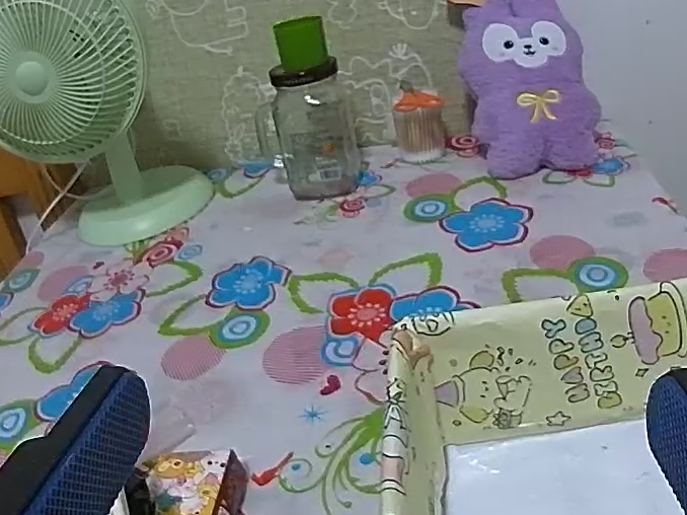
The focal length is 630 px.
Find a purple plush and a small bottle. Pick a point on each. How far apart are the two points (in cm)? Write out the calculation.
Purple plush: at (539, 114), depth ≈ 61.7 cm
Small bottle: at (308, 132), depth ≈ 63.0 cm
Offset in the image plane ≈ 23.5 cm
Depth offset = 63.0 − 61.7 = 1.3 cm
Straight-line distance = √(offset in the image plane² + depth offset²) = √(23.5² + 1.3²) = 23.5 cm
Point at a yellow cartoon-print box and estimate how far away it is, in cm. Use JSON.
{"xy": [482, 374], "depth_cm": 29.7}
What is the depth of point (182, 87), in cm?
75.6
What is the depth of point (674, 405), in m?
0.100
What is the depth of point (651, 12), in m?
0.706
